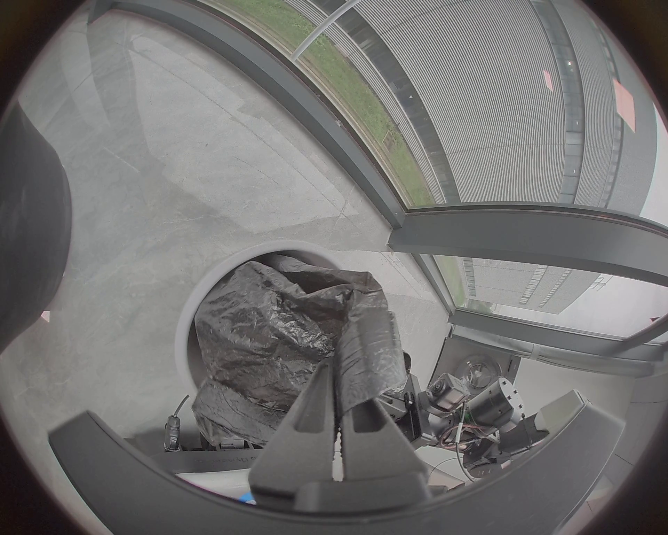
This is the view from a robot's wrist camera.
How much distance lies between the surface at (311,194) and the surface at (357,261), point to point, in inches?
They're about 10.3 in apart.
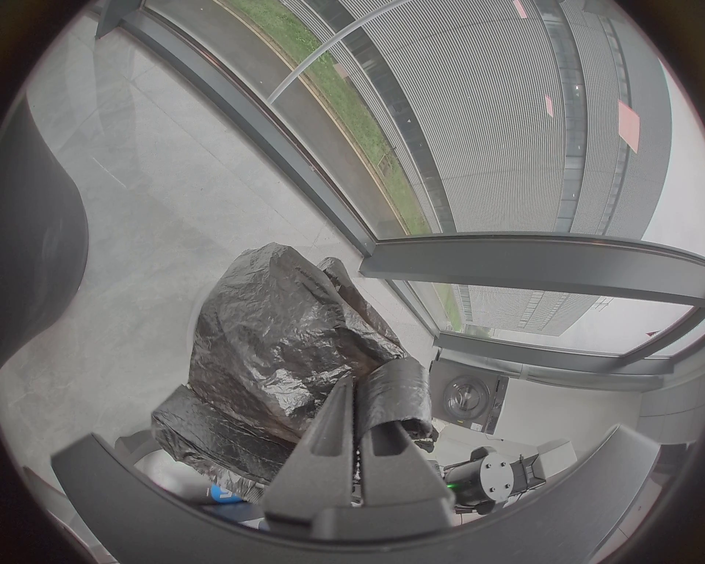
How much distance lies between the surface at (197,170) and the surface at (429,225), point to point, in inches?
They're about 29.1 in apart.
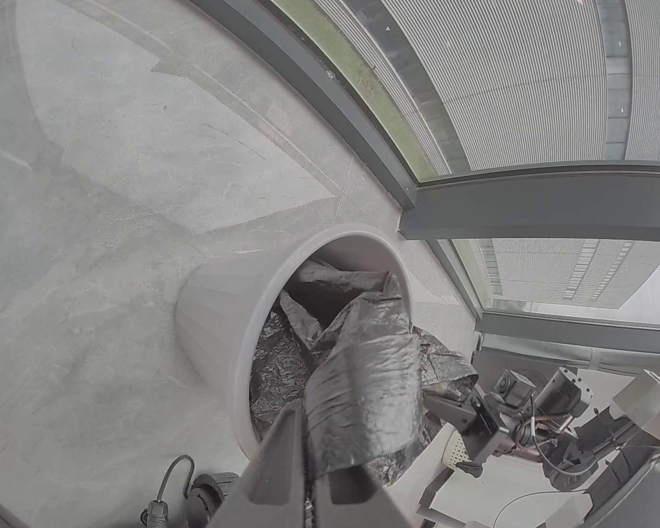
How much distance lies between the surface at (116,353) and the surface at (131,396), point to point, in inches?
They're about 2.6 in apart.
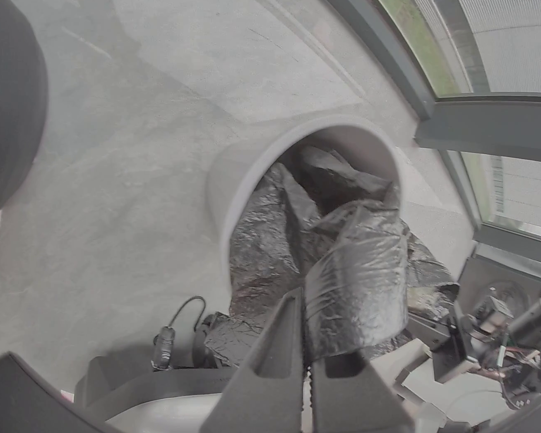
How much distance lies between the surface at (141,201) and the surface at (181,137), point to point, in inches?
They're about 4.8 in apart.
